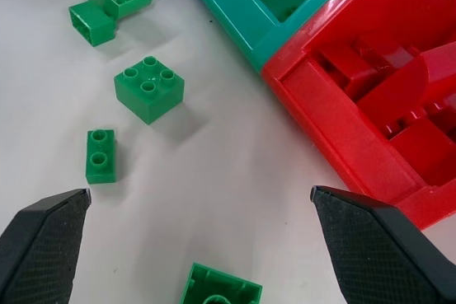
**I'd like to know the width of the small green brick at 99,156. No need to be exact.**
Roughly 15 millimetres

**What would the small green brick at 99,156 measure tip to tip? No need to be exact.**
Roughly 32 millimetres

